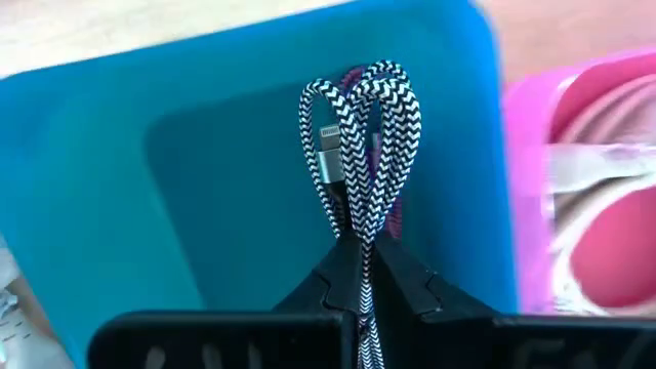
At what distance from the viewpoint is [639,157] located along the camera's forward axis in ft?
0.416

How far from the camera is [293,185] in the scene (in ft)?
0.497

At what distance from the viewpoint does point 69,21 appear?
0.124 m

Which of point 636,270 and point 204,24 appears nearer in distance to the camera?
point 204,24

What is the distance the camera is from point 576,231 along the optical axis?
0.136m

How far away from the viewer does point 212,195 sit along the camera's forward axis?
0.482 feet

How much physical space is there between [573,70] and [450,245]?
0.103 m

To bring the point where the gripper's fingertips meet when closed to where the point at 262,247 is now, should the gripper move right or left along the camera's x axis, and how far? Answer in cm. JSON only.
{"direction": "left", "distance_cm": 4.2}

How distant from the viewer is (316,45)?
138mm

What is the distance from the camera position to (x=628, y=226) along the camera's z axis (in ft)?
0.596

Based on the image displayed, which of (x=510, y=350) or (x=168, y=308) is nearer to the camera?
(x=510, y=350)

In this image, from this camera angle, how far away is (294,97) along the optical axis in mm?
142

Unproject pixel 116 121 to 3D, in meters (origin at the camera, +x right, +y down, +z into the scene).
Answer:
(-0.087, -0.027, 0.133)

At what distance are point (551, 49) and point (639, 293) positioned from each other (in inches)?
5.97

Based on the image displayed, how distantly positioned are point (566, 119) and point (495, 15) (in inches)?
2.40

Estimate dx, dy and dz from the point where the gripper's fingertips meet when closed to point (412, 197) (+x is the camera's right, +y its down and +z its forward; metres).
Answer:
(0.028, -0.015, 0.046)

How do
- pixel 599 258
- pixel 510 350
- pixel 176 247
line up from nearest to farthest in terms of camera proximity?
pixel 510 350 → pixel 176 247 → pixel 599 258

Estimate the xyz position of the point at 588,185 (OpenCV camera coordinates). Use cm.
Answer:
(10.1, -0.1, 12.9)

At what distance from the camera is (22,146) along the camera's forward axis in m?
0.130

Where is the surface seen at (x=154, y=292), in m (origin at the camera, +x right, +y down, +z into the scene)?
(-0.081, 0.048, 0.151)

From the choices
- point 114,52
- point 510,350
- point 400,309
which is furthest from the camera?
point 114,52

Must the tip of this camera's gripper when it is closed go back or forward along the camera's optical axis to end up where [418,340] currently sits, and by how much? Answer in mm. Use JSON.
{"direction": "back", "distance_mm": 52}

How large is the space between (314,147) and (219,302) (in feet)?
0.313

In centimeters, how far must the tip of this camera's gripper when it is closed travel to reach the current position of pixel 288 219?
5.5

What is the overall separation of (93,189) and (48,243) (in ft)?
0.101

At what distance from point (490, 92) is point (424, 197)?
5.3cm

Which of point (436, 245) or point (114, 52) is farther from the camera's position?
point (436, 245)
